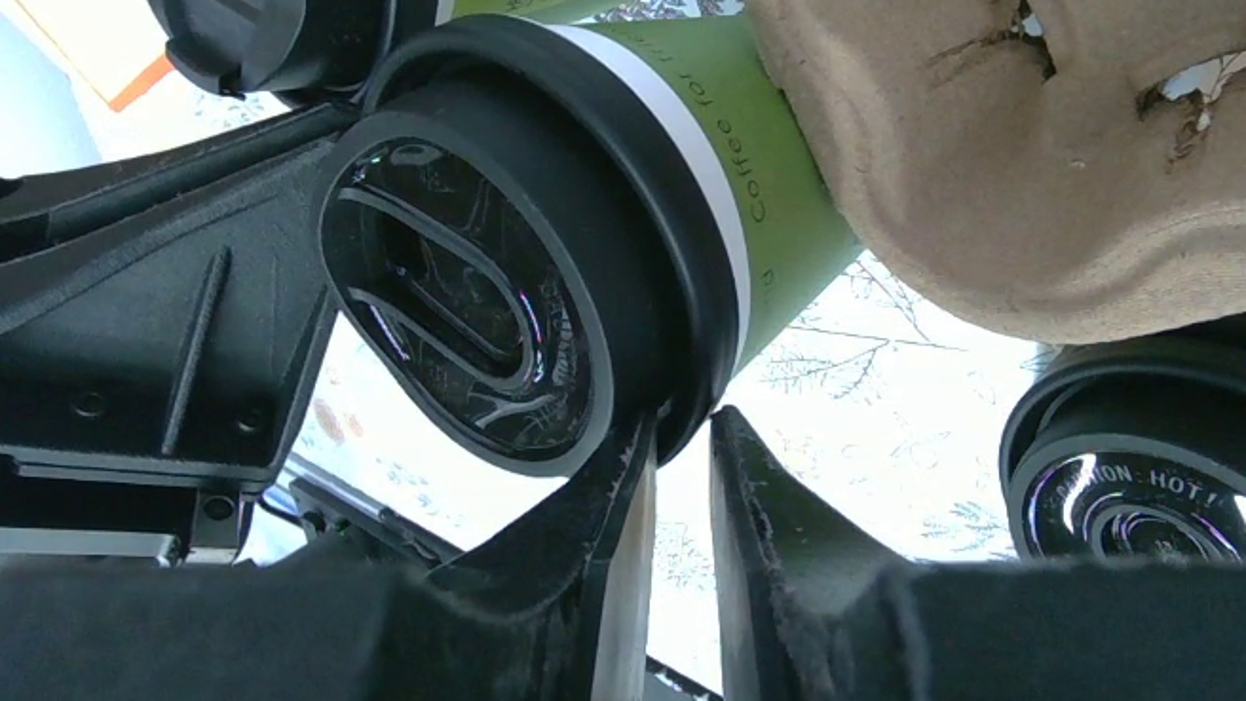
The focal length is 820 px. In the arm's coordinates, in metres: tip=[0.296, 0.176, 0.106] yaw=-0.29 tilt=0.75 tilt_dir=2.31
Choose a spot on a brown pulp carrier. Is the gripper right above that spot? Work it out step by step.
Brown pulp carrier: pixel (1110, 61)
Where the gripper would land: (885, 267)
Error right in the picture ≈ 0.040 m
Error up in the picture ≈ 0.055 m
Picture right, in the arm's axes = (cos(yaw), sin(yaw)) = (cos(-0.29), sin(-0.29)) = (0.958, -0.286)
Picture up, in the arm's axes = (-sin(yaw), cos(yaw)) = (0.286, 0.958)
Move = error right × picture right + error up × picture up = 0.040 × (0.958, -0.286) + 0.055 × (0.286, 0.958) = (0.054, 0.041) m
New position = tip + move = (0.296, 0.176) + (0.054, 0.041) = (0.350, 0.217) m
Distance to move = √(0.054² + 0.041²) = 0.068 m
Lined up (within 0.02 m)? 0.068 ≥ 0.02, so no
